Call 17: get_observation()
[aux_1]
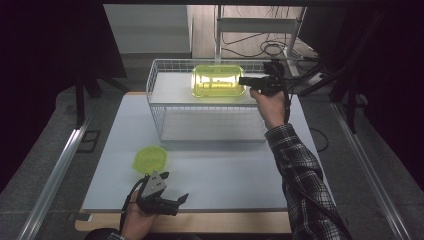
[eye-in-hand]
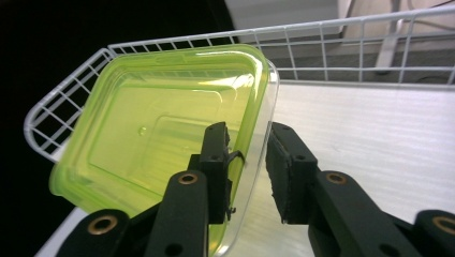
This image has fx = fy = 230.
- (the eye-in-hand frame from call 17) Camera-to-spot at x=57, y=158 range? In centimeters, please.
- Around 27.6 centimetres.
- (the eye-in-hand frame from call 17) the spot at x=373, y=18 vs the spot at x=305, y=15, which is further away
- It would be the spot at x=305, y=15.
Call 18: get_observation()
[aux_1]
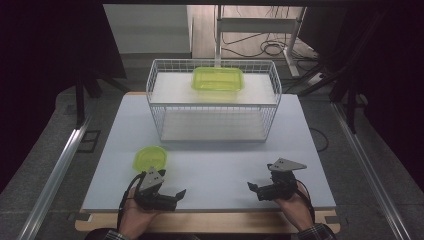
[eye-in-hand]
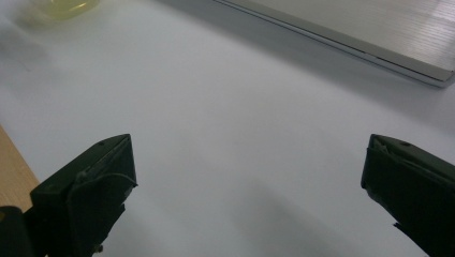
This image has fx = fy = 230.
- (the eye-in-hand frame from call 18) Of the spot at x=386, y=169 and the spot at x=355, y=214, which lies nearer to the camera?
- The spot at x=386, y=169.
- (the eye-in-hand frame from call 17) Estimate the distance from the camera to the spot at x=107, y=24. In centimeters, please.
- Around 108.8 centimetres.
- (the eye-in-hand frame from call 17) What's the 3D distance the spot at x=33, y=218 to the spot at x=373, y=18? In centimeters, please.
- I get 99.6 centimetres.
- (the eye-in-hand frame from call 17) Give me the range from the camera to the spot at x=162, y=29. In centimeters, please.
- The spot at x=162, y=29 sits about 132.1 centimetres away.
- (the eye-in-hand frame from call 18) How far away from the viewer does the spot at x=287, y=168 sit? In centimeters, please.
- 15.5 centimetres from the camera.
